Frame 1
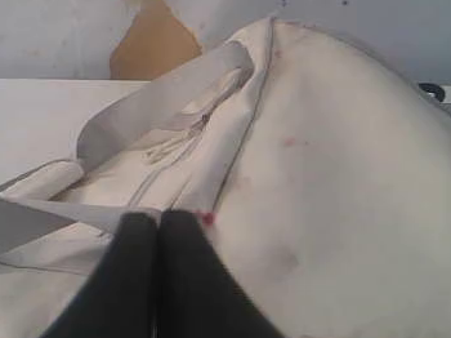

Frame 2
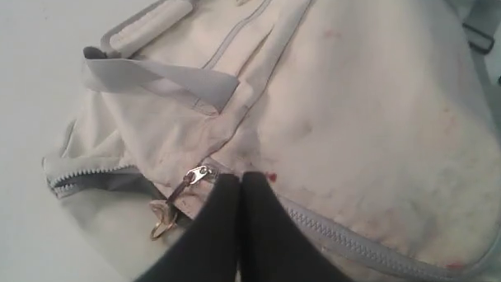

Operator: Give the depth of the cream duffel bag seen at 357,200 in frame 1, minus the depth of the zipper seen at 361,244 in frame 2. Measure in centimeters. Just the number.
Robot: 9.0
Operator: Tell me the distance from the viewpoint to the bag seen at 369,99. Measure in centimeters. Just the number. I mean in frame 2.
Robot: 36.2
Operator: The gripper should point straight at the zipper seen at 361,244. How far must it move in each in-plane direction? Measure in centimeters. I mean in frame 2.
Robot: 8.3 to the right, 12.3 down
